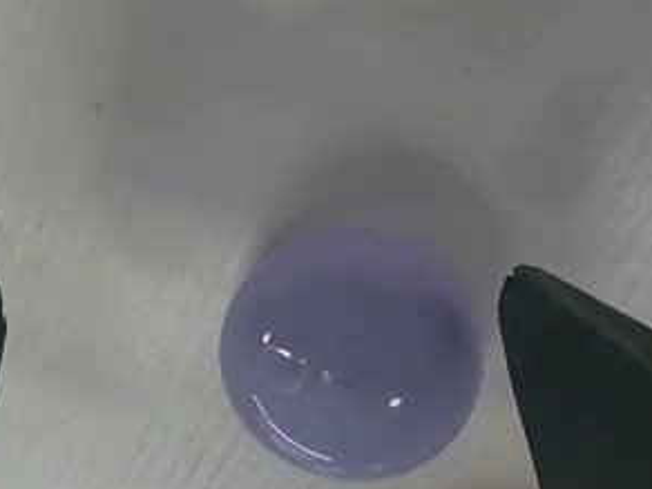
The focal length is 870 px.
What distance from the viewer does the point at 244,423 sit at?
17.5 centimetres

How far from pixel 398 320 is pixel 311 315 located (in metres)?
0.016

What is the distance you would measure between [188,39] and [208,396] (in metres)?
0.076

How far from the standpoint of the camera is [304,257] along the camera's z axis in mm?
167

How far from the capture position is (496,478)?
0.614 ft

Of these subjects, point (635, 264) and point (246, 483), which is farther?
point (246, 483)

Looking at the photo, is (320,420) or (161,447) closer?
(320,420)

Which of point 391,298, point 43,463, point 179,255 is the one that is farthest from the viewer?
point 43,463

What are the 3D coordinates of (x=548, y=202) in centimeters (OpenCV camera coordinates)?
(4.2, -0.8, 16.7)

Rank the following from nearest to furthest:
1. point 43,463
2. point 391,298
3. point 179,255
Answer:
point 391,298 < point 179,255 < point 43,463

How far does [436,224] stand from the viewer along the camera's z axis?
0.170 meters

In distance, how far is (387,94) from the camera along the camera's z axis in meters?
0.163

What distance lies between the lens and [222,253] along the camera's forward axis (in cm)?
17.7

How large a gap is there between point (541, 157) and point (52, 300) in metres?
0.105

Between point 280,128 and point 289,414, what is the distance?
5.4 centimetres

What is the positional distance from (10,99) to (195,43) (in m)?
0.041

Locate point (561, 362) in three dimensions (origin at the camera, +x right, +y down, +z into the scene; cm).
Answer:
(3.3, 1.6, 12.7)

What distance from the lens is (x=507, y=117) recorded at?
0.532 feet

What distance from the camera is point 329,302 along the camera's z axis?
0.159m

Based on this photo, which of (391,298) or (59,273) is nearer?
(391,298)

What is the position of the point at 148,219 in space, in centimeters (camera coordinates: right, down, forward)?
(-3.6, -0.5, 17.6)

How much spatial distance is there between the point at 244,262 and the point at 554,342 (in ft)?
0.229

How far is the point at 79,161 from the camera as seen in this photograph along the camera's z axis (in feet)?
0.568
